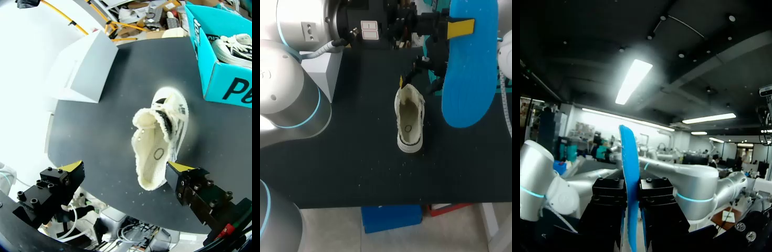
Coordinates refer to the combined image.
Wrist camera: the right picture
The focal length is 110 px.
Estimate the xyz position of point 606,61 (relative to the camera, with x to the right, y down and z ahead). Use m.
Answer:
(-0.943, -1.673, 2.358)

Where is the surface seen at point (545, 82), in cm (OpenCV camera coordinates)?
(-352.2, -164.0, 253.9)

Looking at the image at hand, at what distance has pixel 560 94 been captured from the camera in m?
3.794

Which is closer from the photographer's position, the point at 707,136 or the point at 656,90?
the point at 656,90

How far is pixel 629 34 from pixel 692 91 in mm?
2380

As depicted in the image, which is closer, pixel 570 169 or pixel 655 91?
pixel 570 169

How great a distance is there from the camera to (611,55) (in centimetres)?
224.7

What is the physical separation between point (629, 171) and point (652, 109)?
5.461 m

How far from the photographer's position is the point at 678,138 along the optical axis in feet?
19.928

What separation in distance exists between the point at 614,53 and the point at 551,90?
126.38 inches

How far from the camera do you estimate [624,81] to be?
206.9 cm

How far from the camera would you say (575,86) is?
157.34 inches

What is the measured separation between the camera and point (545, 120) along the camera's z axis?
3.833 feet

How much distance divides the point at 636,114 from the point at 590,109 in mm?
2378

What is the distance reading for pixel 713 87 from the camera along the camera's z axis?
2709 mm

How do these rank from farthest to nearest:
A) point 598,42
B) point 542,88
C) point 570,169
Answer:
point 542,88, point 598,42, point 570,169

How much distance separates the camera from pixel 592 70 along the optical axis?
2.802m
